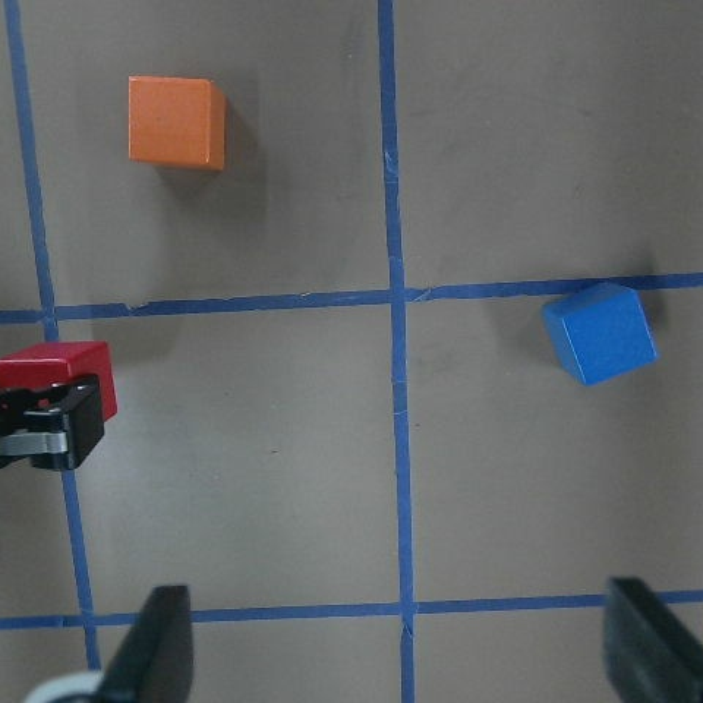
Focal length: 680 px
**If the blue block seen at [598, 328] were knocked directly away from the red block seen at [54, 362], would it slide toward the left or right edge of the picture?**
right

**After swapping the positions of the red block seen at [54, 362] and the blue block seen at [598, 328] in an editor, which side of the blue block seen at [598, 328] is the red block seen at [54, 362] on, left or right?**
right

